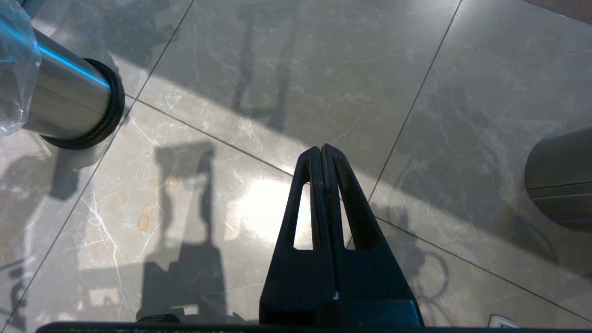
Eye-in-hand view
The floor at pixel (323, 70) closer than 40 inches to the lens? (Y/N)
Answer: Y
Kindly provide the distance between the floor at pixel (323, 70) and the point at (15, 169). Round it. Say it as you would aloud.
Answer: thirty inches
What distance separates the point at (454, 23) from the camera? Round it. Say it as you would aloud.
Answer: twenty-six inches
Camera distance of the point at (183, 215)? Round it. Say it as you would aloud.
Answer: twenty-six inches
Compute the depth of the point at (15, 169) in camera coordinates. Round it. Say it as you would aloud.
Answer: twenty-seven inches
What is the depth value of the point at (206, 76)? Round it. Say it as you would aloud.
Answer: twenty-seven inches
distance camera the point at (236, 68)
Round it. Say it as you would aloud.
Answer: twenty-seven inches
